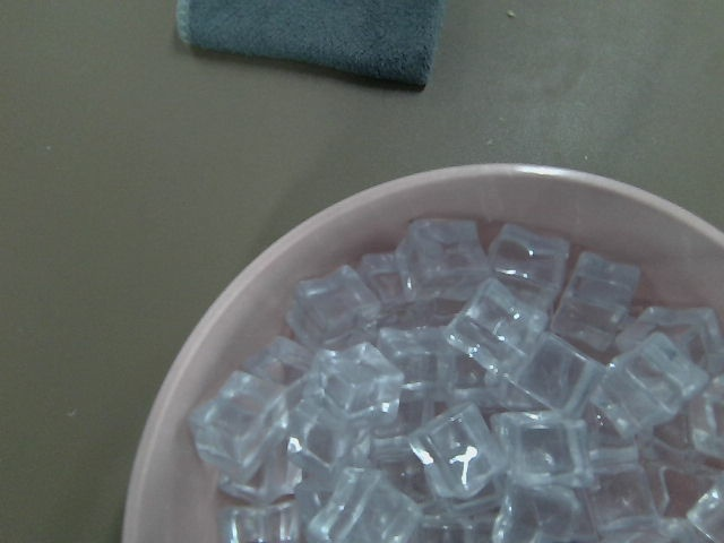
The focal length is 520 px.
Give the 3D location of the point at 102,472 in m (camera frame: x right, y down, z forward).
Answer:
(-0.115, 0.089, 0.229)

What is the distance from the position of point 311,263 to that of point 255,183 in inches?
4.01

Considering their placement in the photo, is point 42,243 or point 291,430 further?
point 42,243

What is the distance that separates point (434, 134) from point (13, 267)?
0.680 feet

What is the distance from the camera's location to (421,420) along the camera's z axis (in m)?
0.175

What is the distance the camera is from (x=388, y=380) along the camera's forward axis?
170mm

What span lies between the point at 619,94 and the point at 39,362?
0.301 metres

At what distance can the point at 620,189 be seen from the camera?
146mm

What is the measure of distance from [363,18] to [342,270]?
0.467 ft

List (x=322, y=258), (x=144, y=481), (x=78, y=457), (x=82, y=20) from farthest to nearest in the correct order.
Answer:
(x=82, y=20) > (x=78, y=457) > (x=322, y=258) > (x=144, y=481)

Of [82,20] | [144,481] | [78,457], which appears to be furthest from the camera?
[82,20]

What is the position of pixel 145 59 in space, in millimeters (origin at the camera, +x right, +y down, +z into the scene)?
(-107, -103, 256)

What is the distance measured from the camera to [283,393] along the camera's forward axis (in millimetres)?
164

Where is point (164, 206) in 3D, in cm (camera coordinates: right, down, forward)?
(-9.4, -3.0, 24.6)

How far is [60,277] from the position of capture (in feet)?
0.791

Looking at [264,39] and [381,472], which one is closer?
[381,472]

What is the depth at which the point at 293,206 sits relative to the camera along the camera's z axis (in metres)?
0.247

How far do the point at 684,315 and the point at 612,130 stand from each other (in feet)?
0.394

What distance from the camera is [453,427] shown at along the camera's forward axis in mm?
169

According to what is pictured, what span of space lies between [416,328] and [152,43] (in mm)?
196

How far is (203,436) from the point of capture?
0.504ft

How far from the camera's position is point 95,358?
0.775ft

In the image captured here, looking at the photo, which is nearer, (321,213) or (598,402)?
(321,213)
